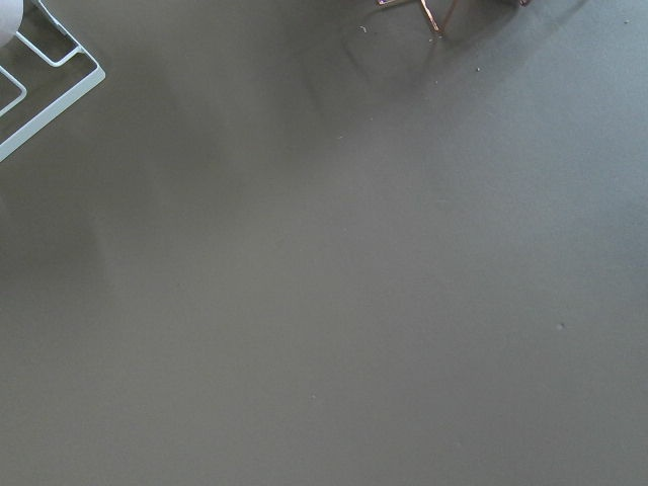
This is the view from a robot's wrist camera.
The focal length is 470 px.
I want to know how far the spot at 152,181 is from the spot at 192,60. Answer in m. 0.112
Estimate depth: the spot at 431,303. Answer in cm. 37.3
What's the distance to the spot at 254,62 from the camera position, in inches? 15.9
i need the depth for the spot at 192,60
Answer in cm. 39.9
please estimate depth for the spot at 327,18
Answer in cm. 41.5
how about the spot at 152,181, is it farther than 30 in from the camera No
